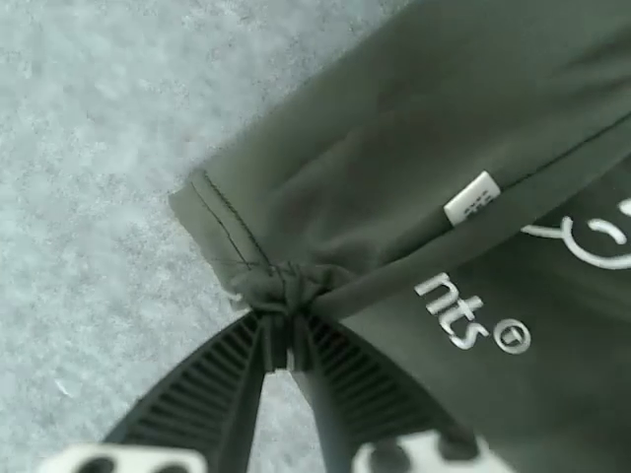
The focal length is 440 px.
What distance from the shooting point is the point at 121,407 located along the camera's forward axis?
0.22 m

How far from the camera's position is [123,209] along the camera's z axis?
210 mm

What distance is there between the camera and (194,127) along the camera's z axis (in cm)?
19.9

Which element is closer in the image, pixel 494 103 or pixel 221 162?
pixel 494 103

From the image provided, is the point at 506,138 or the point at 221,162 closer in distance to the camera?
the point at 506,138

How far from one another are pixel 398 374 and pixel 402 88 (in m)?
0.11

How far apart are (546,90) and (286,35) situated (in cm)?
10.3

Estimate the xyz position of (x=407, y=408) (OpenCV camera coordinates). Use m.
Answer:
(0.018, 0.033, 0.087)

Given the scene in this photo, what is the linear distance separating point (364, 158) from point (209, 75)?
0.08 m

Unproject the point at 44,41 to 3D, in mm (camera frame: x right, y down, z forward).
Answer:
(-130, -94, 214)

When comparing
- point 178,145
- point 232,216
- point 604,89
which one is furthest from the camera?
point 178,145

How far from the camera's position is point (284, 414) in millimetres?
200

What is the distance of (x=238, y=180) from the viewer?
180mm

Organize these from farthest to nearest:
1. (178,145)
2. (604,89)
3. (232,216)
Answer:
(178,145)
(232,216)
(604,89)

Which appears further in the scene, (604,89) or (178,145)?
(178,145)

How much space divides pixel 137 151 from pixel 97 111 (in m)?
0.03

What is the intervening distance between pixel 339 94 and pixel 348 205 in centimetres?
4.2

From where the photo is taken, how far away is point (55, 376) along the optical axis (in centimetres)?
22.7

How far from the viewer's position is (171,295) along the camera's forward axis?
0.682ft

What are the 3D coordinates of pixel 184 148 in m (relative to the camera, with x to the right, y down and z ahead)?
(-0.058, -0.040, 0.201)

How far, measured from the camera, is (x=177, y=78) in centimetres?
19.9

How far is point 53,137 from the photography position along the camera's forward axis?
0.22m

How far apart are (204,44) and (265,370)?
0.15 m
